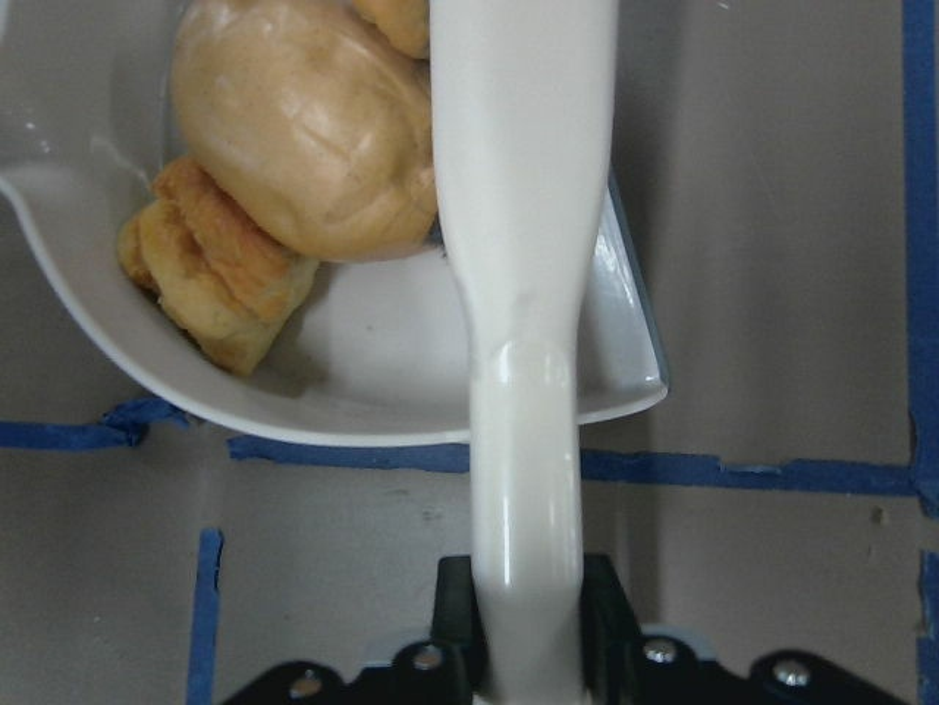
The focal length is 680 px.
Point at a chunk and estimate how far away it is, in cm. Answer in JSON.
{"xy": [213, 272], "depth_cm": 21.0}
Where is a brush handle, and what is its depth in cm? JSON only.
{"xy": [521, 294], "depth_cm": 14.5}
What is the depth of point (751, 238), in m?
0.222
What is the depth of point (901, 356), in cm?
21.2
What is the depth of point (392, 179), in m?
0.193
